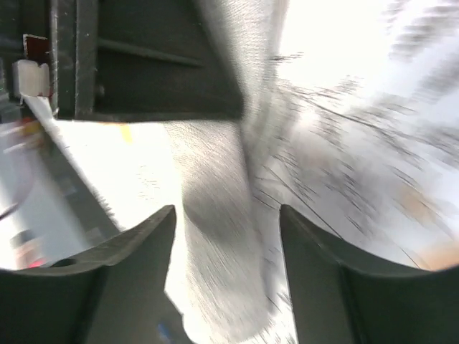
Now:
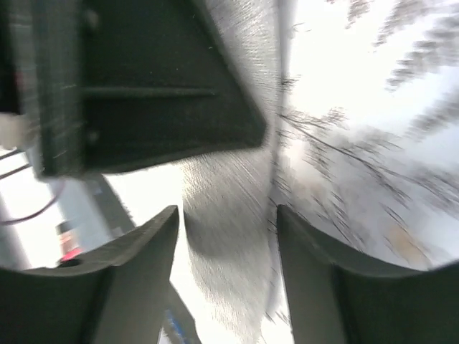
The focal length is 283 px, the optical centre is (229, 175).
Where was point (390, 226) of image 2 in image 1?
[402, 189]
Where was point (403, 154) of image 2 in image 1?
[417, 116]
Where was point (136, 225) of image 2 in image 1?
[120, 224]
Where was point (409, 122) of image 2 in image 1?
[424, 85]
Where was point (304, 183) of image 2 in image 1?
[313, 156]
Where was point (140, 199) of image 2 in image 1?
[122, 194]
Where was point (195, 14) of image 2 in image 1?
moved
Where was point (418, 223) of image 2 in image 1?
[431, 184]
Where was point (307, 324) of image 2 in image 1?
on the gripper
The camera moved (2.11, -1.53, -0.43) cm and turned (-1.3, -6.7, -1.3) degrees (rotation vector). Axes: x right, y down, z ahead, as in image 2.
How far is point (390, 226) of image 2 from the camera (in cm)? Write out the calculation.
In image 1: (402, 189)
Lens distortion: small
Without the rotation = (402, 189) rotated by (1.3, 6.7, 1.3) degrees = (451, 188)
Shift in x = 451 − 390 = 61 px
Pixels from centre = 451 − 229 = 222 px
Depth = (focal length × move right − pixels from centre × move ahead) ÷ shift = (283 × 2.11 − 222 × (-0.43)) ÷ 61 = (597.13 − (-95.46)) ÷ 61 = 692.59 ÷ 61 = 11.4 cm
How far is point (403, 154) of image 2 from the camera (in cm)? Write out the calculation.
In image 1: (417, 116)
Lens distortion: small
Without the rotation = (417, 116) rotated by (1.3, 6.7, 1.3) degrees = (472, 109)
Shift in x = 472 − 403 = 69 px
Pixels from centre = 472 − 229 = 243 px
Depth = (focal length × move right − pixels from centre × move ahead) ÷ shift = (283 × 2.11 − 243 × (-0.43)) ÷ 69 = (597.13 − (-104.49)) ÷ 69 = 701.62 ÷ 69 = 10.2 cm
